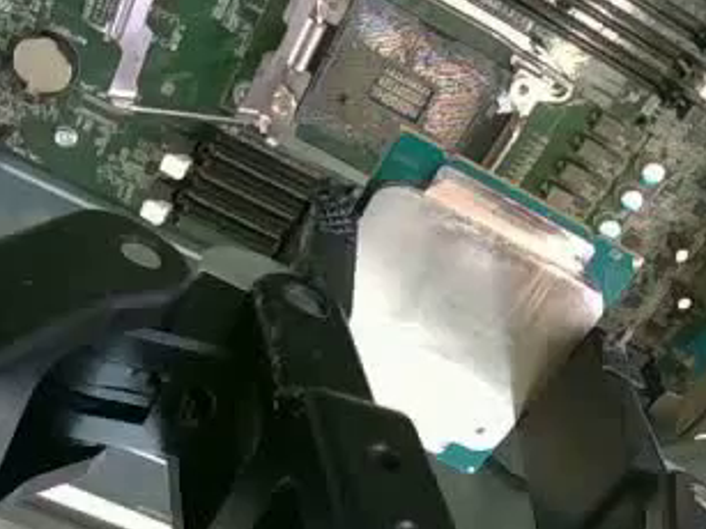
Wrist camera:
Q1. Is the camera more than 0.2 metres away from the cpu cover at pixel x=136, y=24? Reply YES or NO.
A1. YES

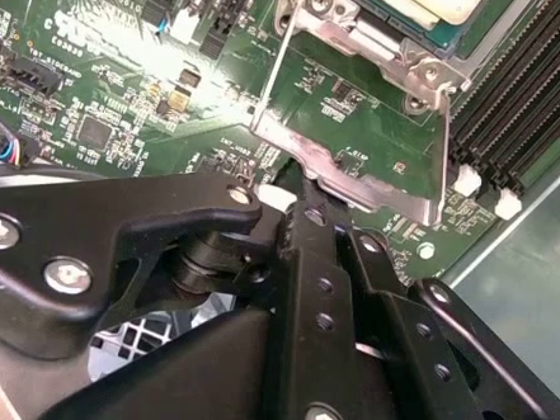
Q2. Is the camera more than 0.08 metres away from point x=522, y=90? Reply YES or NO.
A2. YES

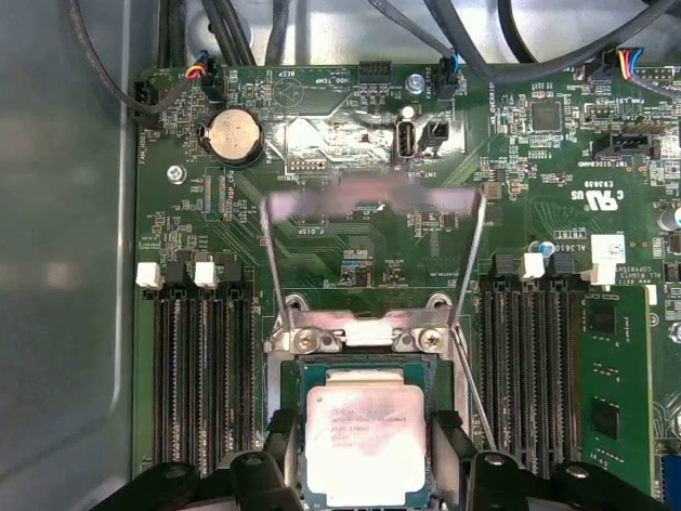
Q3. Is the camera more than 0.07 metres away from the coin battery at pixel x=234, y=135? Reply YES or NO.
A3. YES

